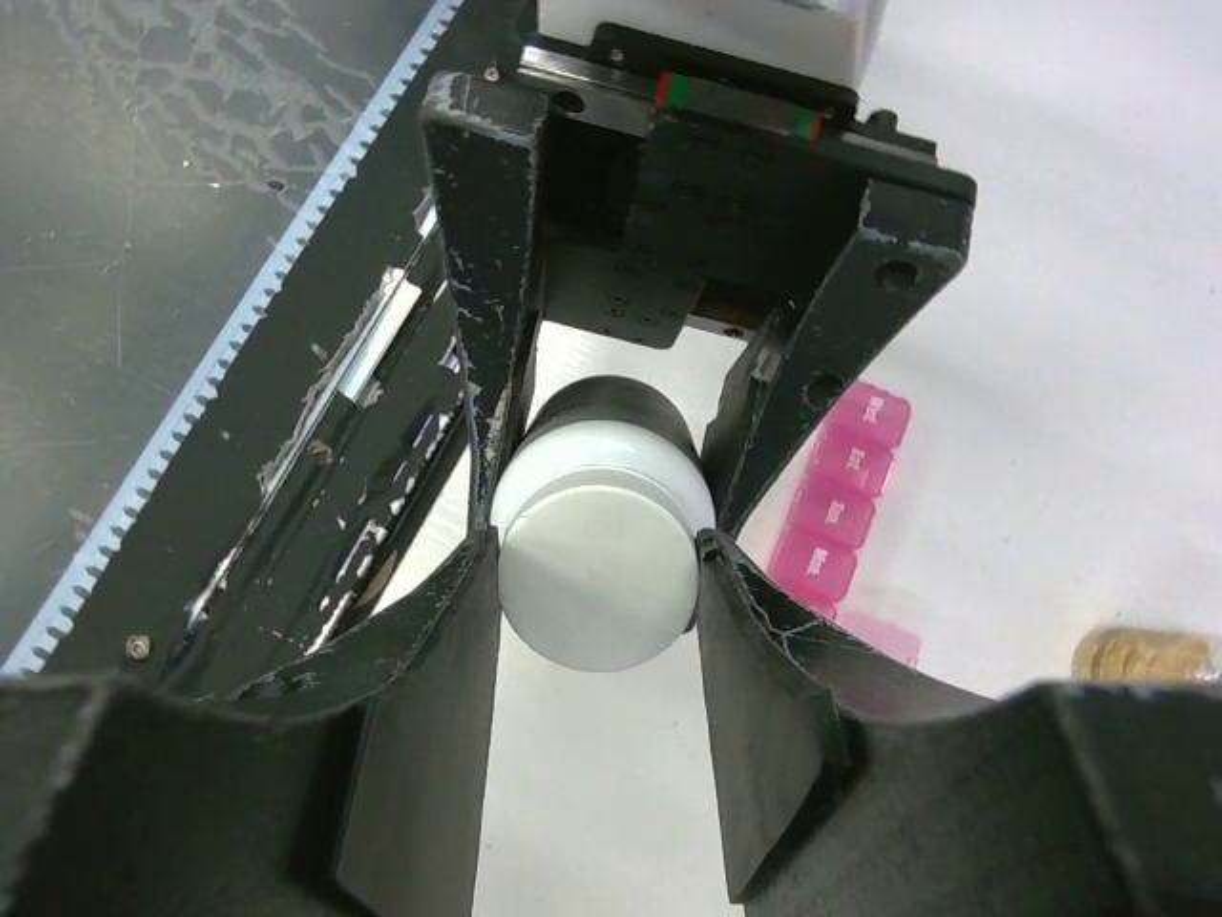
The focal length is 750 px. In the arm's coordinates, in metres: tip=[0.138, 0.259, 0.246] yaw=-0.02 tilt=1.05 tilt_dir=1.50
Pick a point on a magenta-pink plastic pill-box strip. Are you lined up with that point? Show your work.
Magenta-pink plastic pill-box strip: at (850, 463)
Spot straight below the gripper: (601, 545)
Gap right in the image ≈ 0.146 m
Gap up in the image ≈ 0.053 m
Image right, in the arm's axes = (cos(yaw), sin(yaw)) = (cos(-0.02), sin(-0.02)) = (1.000, -0.020)
Image up, in the arm's axes = (-sin(yaw), cos(yaw)) = (0.020, 1.000)
Move = gap right * image right + gap up * image up = 0.146 * (1.000, -0.020) + 0.053 * (0.020, 1.000) = (0.147, 0.050) m
Goal = tip + move = (0.138, 0.259) + (0.147, 0.050) = (0.285, 0.309) m
Distance to move = sqrt(0.147^2 + 0.050^2) = 0.155 m
Lined up (within 0.02 m)? 0.155 >= 0.02, so no
